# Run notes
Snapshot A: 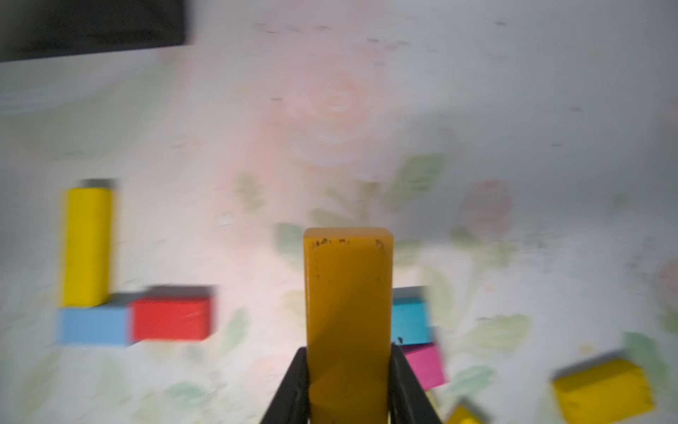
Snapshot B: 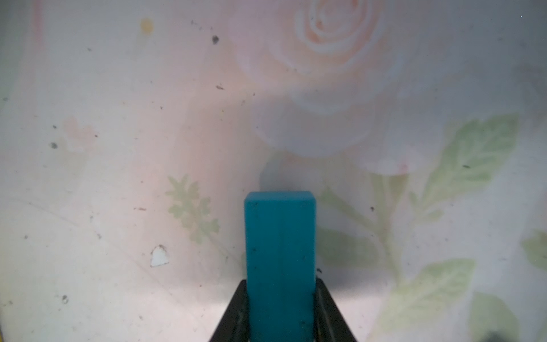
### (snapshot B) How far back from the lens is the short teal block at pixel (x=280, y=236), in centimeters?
approx. 7.7 cm

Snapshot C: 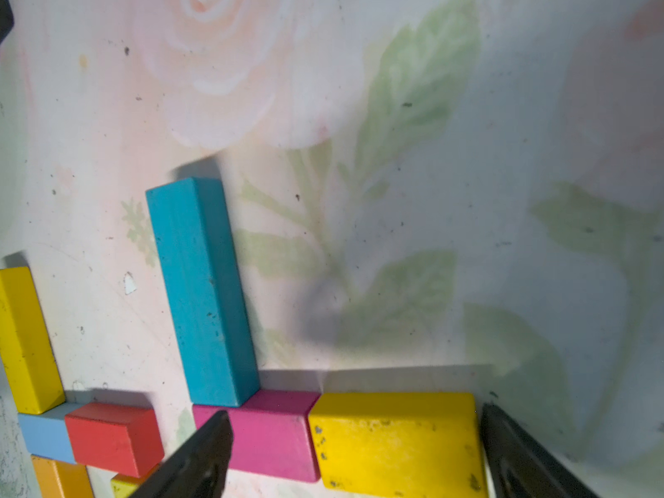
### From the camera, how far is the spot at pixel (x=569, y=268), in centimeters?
approx. 7.8 cm

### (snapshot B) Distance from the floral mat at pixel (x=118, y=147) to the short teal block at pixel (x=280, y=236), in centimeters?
approx. 9.1 cm

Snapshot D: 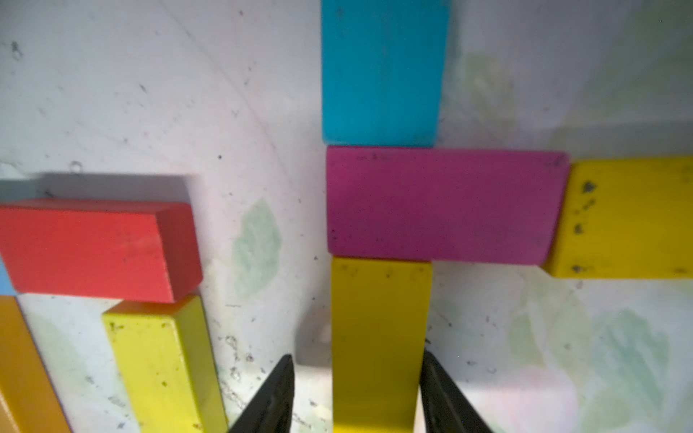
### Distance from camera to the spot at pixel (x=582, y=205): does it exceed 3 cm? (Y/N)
Y

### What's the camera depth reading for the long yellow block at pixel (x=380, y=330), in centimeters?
approx. 7.5 cm

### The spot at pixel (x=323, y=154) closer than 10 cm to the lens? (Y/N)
Y

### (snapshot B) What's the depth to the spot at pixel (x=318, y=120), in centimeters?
approx. 9.3 cm

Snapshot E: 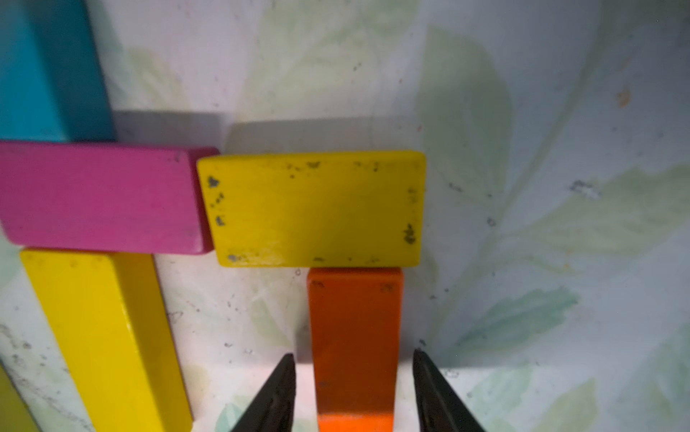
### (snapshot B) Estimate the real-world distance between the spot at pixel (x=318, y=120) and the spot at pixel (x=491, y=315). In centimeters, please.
approx. 13.7 cm

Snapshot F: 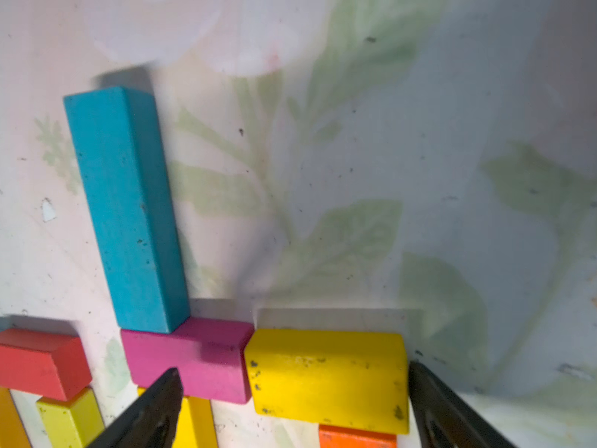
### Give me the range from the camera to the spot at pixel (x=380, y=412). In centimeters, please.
approx. 8.9 cm

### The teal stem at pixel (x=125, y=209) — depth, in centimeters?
approx. 9.5 cm

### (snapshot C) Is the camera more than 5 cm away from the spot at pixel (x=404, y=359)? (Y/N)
Y

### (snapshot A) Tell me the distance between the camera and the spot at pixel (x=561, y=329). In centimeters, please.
approx. 19.0 cm

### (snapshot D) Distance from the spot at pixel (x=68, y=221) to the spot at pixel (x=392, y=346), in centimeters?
approx. 10.8 cm

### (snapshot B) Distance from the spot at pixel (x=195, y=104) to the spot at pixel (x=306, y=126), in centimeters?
approx. 5.5 cm

